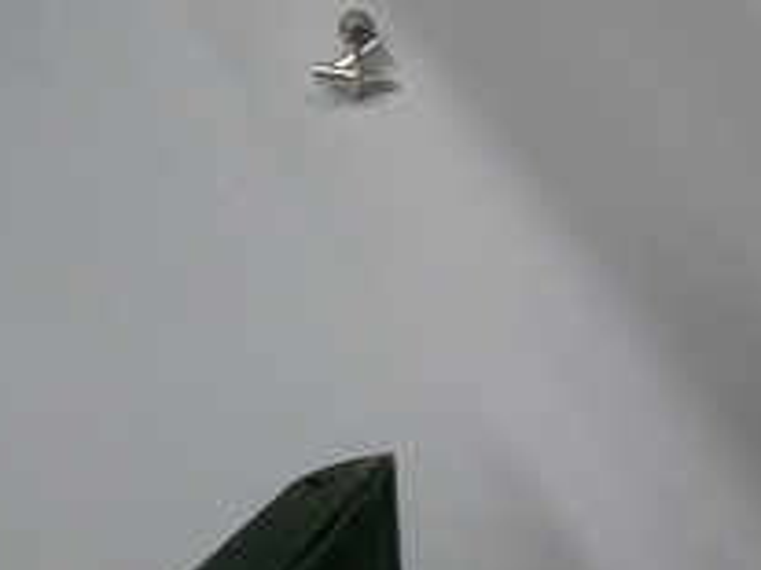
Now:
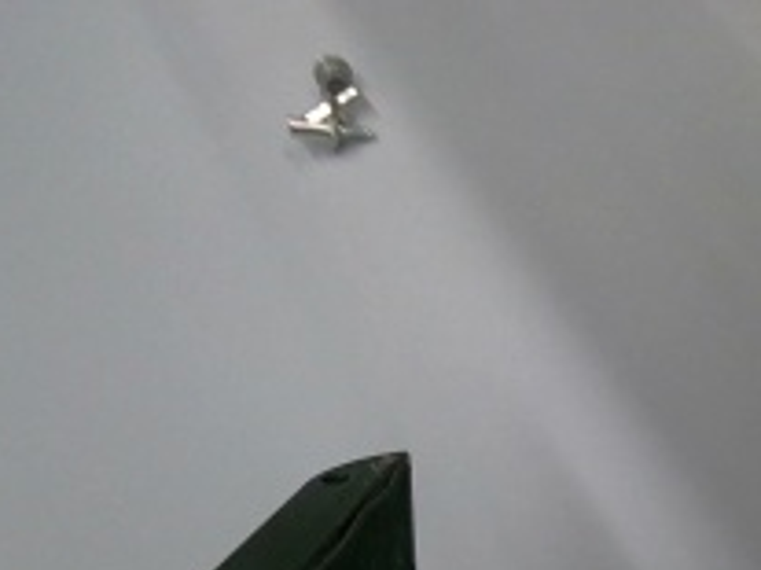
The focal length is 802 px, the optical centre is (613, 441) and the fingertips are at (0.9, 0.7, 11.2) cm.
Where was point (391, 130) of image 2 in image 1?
[412, 83]
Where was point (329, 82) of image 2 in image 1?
[353, 33]
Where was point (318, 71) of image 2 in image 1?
[342, 24]
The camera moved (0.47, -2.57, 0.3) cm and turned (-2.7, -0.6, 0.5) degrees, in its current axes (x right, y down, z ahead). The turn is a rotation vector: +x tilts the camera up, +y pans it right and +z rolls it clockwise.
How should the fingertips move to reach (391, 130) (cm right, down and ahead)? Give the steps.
Same point in image 1: (412, 83)
Lens distortion: small
Corrected for the turn = (412, 83) rotated by (2.7, 0.6, -0.5) degrees = (413, 39)
Parallax in y = 39 − 130 = -91 px
Pixels from centre = 39 − 441 = -402 px
Depth = (focal length × move down − pixels from centre × move ahead) ÷ parallax = (802 × (-2.57) − (-402) × 0.3) ÷ (-91) = (-2061.14 − (-120.6)) ÷ (-91) = -1940.54 ÷ (-91) = 21.3 cm
Right of the camera = (x − centre x) × depth ÷ focal length = (391 − 613) × 21.3 ÷ 802 = -5.9 cm
Down from the camera = (y − centre y) × depth ÷ focal length = (130 − 441) × 21.3 ÷ 802 = -8.3 cm
Offset = (right, down, depth) − fingertips = (-5.9, -8.3, 21.3) − (0.9, 0.7, 11.2) = (-6.8, -9.0, 10.1) cm
Between the fingers? no
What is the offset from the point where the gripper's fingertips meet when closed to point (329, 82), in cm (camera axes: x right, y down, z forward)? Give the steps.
Same point in image 1: (353, 33)
Lens distortion: small
Corrected for the turn = (353, 33) rotated by (2.7, 0.6, -0.5) degrees = (352, -12)
Parallax in y = -12 − 82 = -94 px
Pixels from centre = -12 − 441 = -453 px
Depth = (focal length × move down − pixels from centre × move ahead) ÷ parallax = (802 × (-2.57) − (-453) × 0.3) ÷ (-94) = (-2061.14 − (-135.9)) ÷ (-94) = -1925.24 ÷ (-94) = 20.5 cm
Right of the camera = (x − centre x) × depth ÷ focal length = (329 − 613) × 20.5 ÷ 802 = -7.3 cm
Down from the camera = (y − centre y) × depth ÷ focal length = (82 − 441) × 20.5 ÷ 802 = -9.2 cm
Offset = (right, down, depth) − fingertips = (-7.3, -9.2, 20.5) − (0.9, 0.7, 11.2) = (-8.2, -9.9, 9.3) cm
Between the fingers? no
